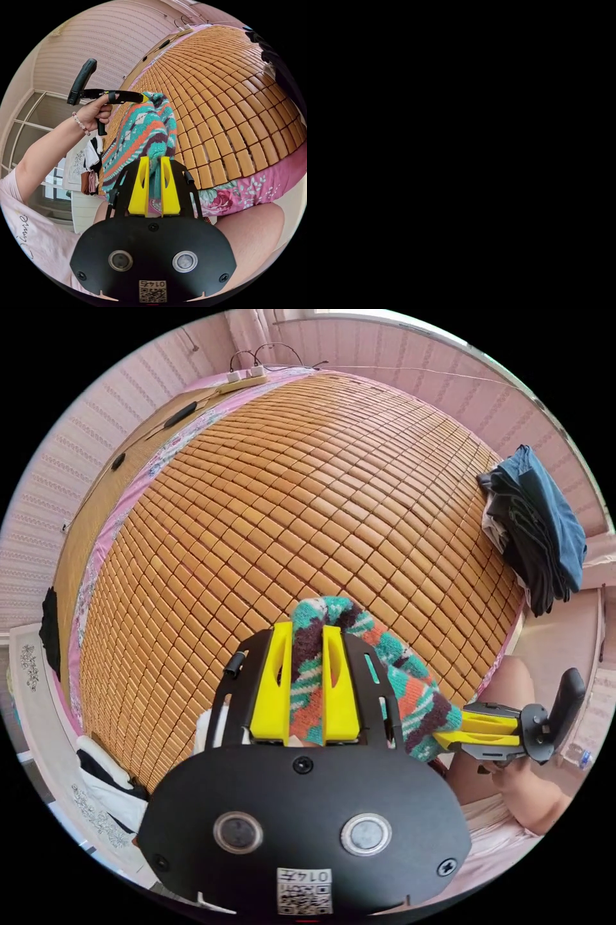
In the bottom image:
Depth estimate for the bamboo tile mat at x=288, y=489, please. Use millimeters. 232mm.
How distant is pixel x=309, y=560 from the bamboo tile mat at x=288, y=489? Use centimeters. 12.7cm.
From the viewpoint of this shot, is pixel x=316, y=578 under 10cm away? No.
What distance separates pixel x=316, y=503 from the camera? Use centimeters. 22.9cm.
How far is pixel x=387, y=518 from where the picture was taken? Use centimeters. 22.1cm.
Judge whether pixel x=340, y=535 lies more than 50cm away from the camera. No.
